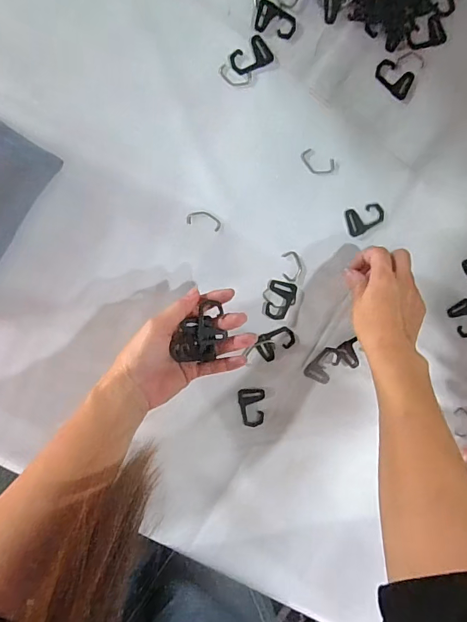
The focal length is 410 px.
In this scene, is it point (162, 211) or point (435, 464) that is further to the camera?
point (162, 211)

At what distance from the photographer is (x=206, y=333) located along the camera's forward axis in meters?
0.41

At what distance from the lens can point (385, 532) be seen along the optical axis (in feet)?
1.02

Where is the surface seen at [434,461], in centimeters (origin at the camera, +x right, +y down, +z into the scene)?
(14.9, 11.2, 30.8)

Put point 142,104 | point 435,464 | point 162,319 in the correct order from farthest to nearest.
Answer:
point 142,104
point 162,319
point 435,464

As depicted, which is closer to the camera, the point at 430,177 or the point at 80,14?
the point at 80,14

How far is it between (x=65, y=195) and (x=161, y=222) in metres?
0.10

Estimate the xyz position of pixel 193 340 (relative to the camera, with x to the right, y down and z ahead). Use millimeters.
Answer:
(-39, 29, 406)

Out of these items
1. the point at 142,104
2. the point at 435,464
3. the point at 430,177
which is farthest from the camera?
the point at 430,177

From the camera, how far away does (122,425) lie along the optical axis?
1.143 ft

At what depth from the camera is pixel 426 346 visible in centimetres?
48.3

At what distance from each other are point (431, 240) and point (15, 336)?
46.2 centimetres

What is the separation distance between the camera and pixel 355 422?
46.4 centimetres

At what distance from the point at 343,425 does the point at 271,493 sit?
0.11 m

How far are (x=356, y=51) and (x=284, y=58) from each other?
77 millimetres

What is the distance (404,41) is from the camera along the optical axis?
44.2cm

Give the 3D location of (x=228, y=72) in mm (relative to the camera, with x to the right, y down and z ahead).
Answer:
(-5, -246, 426)

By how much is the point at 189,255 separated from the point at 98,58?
0.21 m

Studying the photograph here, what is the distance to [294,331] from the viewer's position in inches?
18.03

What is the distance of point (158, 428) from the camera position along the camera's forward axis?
44.5cm

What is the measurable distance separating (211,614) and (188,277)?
36.9cm

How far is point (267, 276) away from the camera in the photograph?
0.45 m

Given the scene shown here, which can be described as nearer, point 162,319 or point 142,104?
point 162,319
